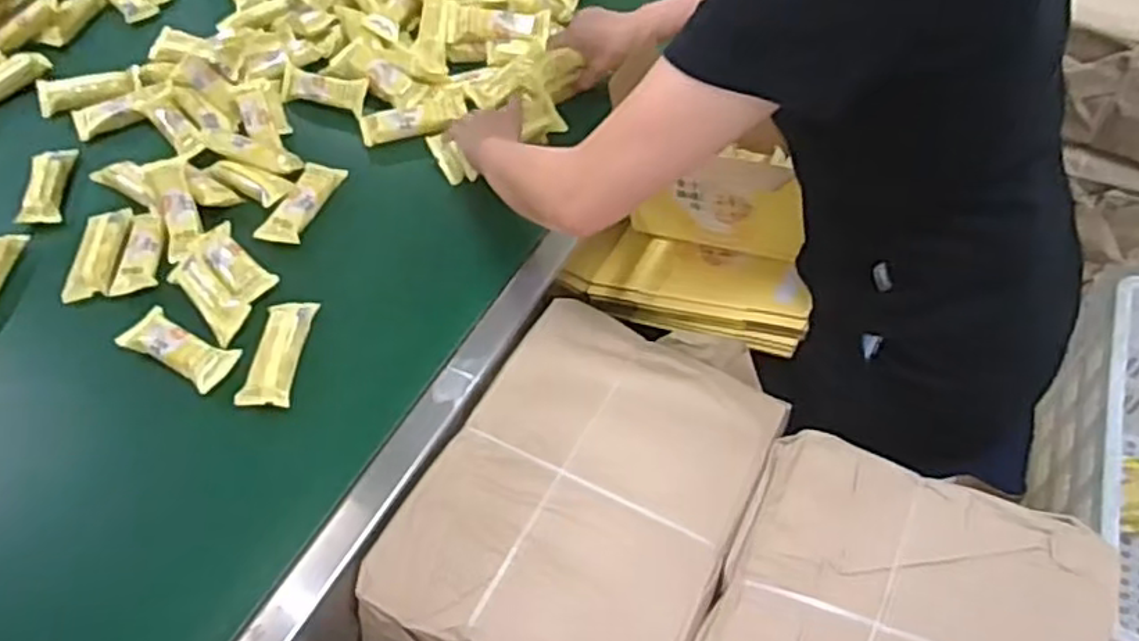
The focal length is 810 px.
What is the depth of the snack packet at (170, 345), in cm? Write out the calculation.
Edge pixels: (135, 323), (227, 376)
Actual size ≈ 10.8 cm
Size in pixels = √((227 - 135)² + (376 - 323)²) = 106 px
Depth = focal length · actual size / size in pixels = 810 · 10.8 / 106 = 82.5 cm
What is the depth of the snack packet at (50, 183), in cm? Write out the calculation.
Edge pixels: (56, 150), (37, 225)
Actual size ≈ 9.6 cm
Size in pixels = √((56 - 37)² + (225 - 150)²) = 77 px
Depth = focal length · actual size / size in pixels = 810 · 9.6 / 77 = 101.0 cm
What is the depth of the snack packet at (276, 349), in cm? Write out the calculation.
Edge pixels: (292, 302), (260, 407)
Actual size ≈ 11.0 cm
Size in pixels = √((292 - 260)² + (407 - 302)²) = 110 px
Depth = focal length · actual size / size in pixels = 810 · 11.0 / 110 = 81.0 cm
